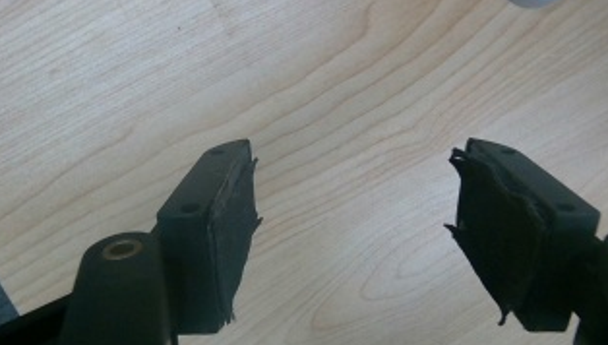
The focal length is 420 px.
How far does pixel 574,70 lie from the point of view of this shot? Tell me briefly.
Answer: Pixel 574,70 is at a depth of 22.3 cm.
does pixel 510,250 sit closer to the lens than pixel 556,344 does
Answer yes or no.
Answer: yes
Need to know the nearer one: pixel 281,264 or pixel 490,252. Tell me briefly.
Answer: Of the two, pixel 281,264 and pixel 490,252, the one nearest the camera is pixel 490,252.
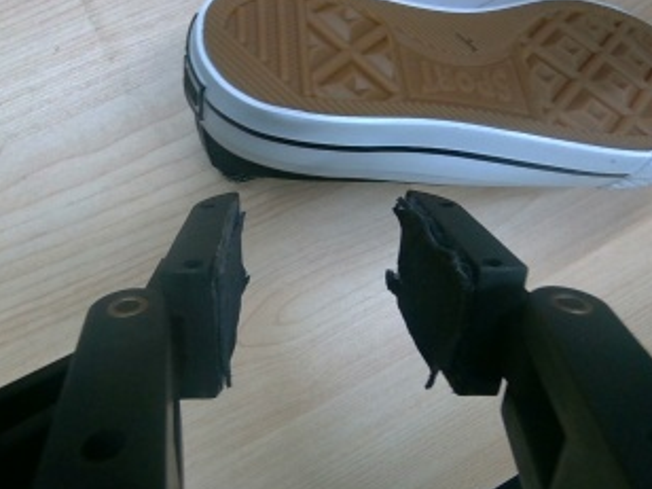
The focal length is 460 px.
How far does pixel 555,337 lie from the point of view of this shot? Tell me briefly.
Answer: Pixel 555,337 is at a depth of 7.0 cm.
does pixel 481,297 sit closer to the lens than pixel 291,468 does
Answer yes or no.
Answer: yes
Need to know the nearer one: pixel 136,343 or pixel 265,475. Tell me briefly.
Answer: Of the two, pixel 136,343 and pixel 265,475, the one nearest the camera is pixel 136,343.
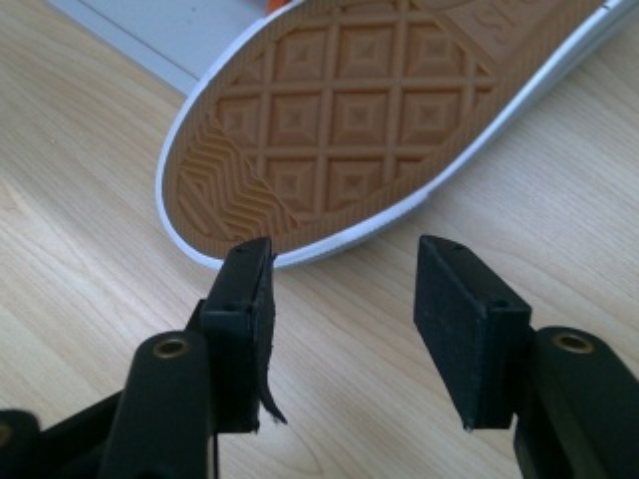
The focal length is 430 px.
How far does pixel 370,224 lie from the point of view of this shot? Tell me briefly.
Answer: Pixel 370,224 is at a depth of 15.1 cm.
does pixel 478,20 sit closer to the lens than pixel 80,372 does
Answer yes or no.
Answer: yes
Need to know the nearer one: pixel 56,78 or pixel 448,358. Tell me briefly.
Answer: Of the two, pixel 56,78 and pixel 448,358, the one nearest the camera is pixel 448,358.
